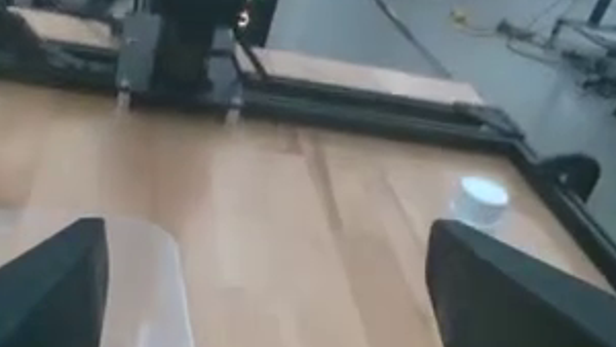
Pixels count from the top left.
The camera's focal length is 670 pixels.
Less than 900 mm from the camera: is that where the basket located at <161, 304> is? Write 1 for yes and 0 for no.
1
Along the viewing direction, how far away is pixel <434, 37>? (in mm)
4294
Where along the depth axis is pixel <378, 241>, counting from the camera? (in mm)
547
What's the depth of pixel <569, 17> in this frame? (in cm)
498
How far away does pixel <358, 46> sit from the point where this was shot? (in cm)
372
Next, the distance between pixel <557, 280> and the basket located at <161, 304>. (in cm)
35
